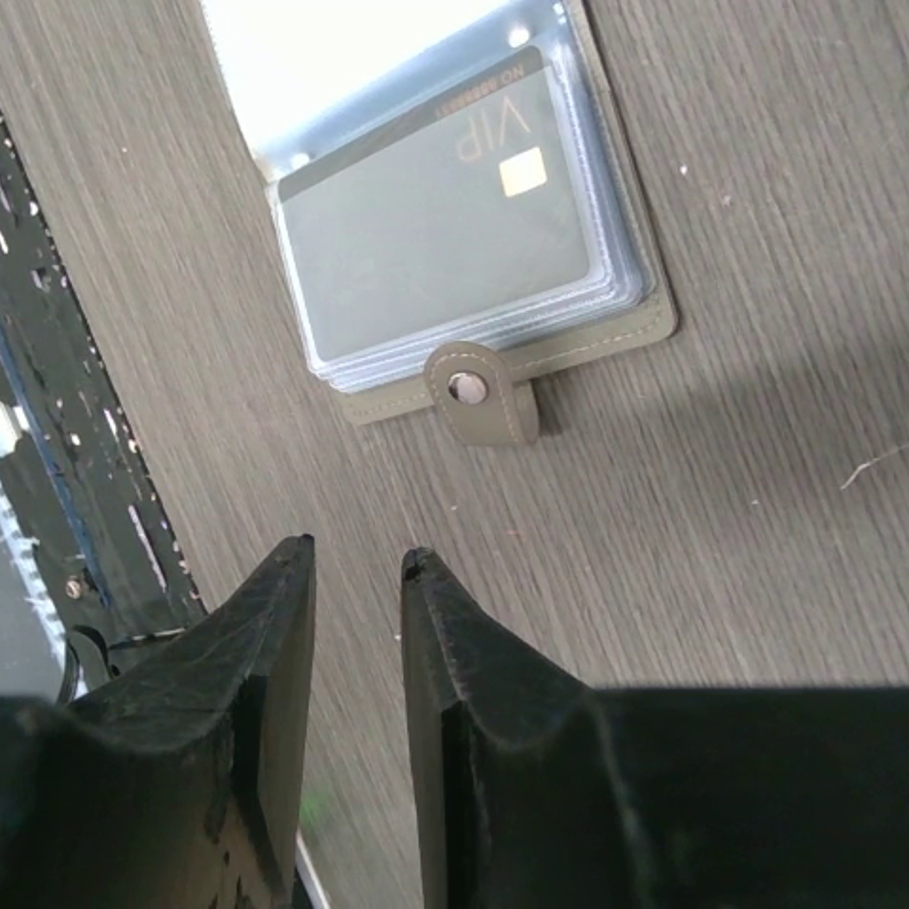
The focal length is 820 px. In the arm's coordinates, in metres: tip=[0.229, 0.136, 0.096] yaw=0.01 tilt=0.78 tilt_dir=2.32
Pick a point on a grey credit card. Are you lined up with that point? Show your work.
Grey credit card: at (432, 213)
Going straight down, the gripper lands at: (544, 442)
Gap right in the image ≈ -0.027 m
Gap up in the image ≈ 0.058 m
Image right, in the arm's axes = (cos(yaw), sin(yaw)) = (cos(0.01), sin(0.01)) = (1.000, 0.010)
Image up, in the arm's axes = (-sin(yaw), cos(yaw)) = (-0.010, 1.000)
Move = gap right · image right + gap up · image up = -0.027 · (1.000, 0.010) + 0.058 · (-0.010, 1.000) = (-0.028, 0.058) m
Target = tip + move = (0.229, 0.136) + (-0.028, 0.058) = (0.201, 0.194) m
Length of the move = √((-0.028)² + 0.058²) = 0.064 m
Lined up (within 0.02 m)? 0.064 ≥ 0.02, so no
